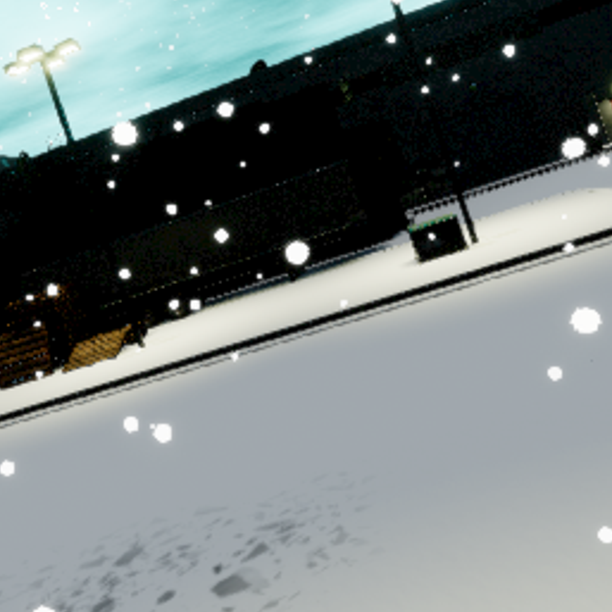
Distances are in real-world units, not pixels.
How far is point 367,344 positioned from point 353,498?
7323 millimetres

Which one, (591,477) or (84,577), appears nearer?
(591,477)

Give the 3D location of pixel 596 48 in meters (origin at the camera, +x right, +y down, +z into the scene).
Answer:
(16.00, -14.63, 44.48)

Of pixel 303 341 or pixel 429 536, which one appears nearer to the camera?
pixel 429 536

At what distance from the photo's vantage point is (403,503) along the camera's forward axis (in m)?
8.06

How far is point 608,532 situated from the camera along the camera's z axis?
18.1 feet

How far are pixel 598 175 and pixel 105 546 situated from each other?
29.3 meters

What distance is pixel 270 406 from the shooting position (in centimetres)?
1333

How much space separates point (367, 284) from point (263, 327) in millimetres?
3445

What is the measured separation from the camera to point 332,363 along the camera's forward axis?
15.1 m

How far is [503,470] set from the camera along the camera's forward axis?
8143 millimetres

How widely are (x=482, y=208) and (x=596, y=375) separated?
2647cm

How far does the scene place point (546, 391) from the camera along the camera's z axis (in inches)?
393

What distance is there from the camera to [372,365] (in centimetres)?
1389

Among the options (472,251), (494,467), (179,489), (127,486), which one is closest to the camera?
(494,467)

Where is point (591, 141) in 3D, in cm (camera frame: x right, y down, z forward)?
(1497, -899, 4277)

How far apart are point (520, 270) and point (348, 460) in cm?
991

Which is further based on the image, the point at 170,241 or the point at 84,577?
the point at 170,241

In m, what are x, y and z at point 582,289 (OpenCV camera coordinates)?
(4.87, -0.37, 14.63)

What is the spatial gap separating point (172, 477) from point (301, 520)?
3.33 metres

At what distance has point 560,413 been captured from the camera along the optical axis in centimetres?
918

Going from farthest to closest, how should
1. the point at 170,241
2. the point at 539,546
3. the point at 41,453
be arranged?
1. the point at 170,241
2. the point at 41,453
3. the point at 539,546

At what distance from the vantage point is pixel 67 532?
10.2m
